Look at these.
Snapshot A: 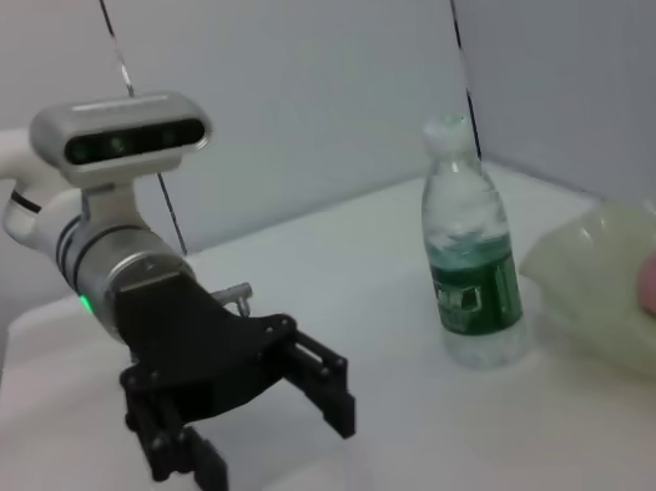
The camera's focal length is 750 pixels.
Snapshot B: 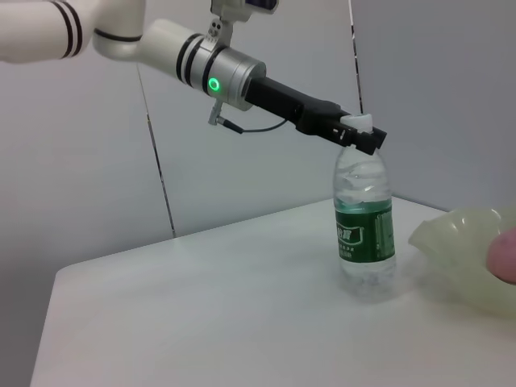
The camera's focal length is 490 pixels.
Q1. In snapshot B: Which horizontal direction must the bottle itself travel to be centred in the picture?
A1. left

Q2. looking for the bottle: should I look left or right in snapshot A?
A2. right

